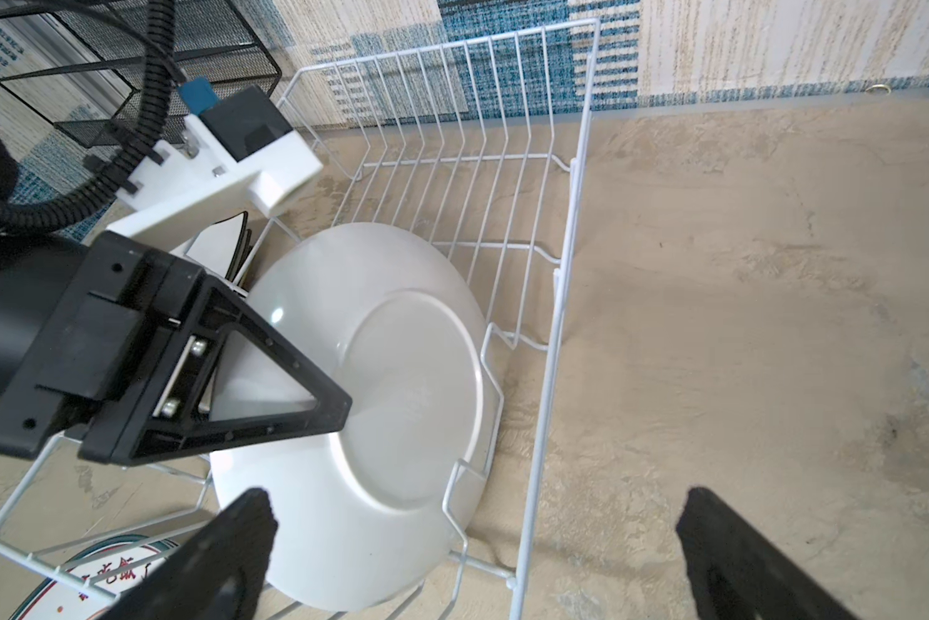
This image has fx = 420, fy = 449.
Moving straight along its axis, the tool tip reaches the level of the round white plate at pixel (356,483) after 3.1 inches.
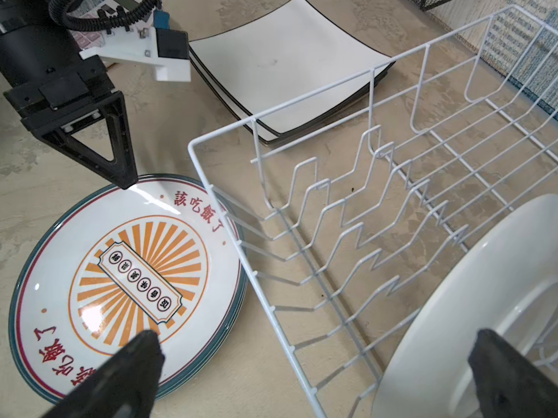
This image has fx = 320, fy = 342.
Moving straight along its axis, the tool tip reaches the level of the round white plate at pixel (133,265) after 7.2 inches.
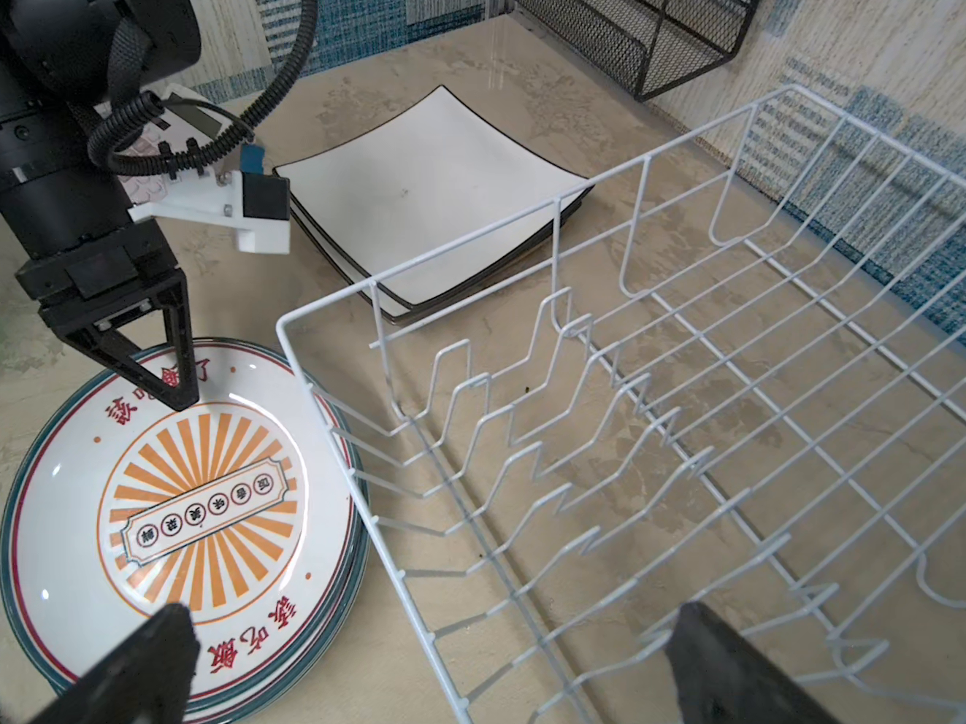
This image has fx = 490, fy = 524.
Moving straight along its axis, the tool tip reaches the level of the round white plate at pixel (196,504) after 7.5 inches.
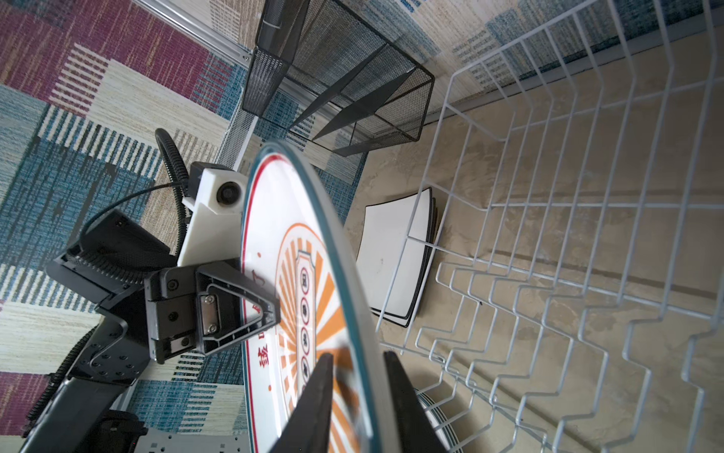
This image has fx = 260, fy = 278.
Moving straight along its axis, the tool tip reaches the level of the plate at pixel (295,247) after 2.3 inches.
